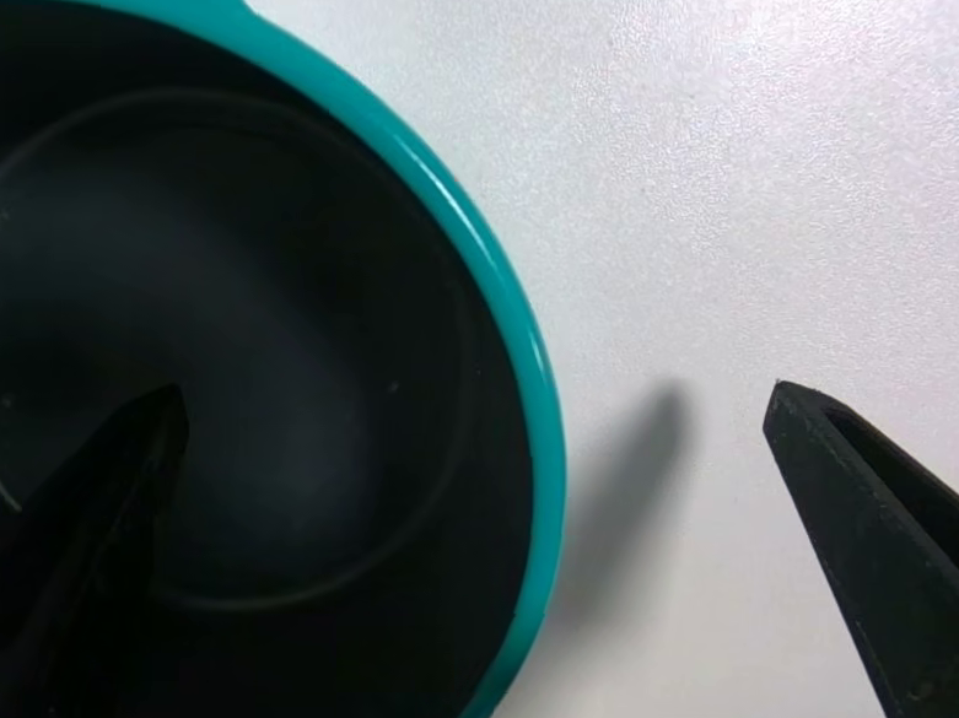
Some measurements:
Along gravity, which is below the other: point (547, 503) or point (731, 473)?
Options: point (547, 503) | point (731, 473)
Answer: point (731, 473)
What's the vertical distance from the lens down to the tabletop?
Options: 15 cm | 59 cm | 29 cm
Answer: 15 cm
